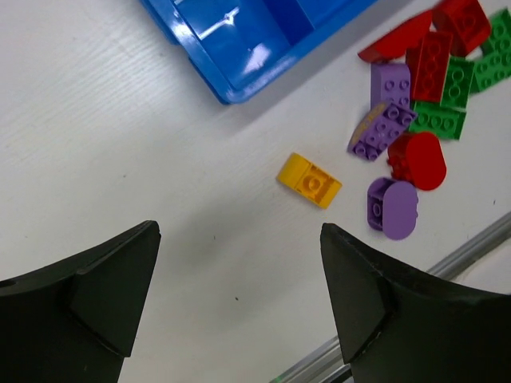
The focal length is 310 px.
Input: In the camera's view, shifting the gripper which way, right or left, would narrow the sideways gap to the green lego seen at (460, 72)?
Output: right
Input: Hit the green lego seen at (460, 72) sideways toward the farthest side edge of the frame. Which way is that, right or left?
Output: left
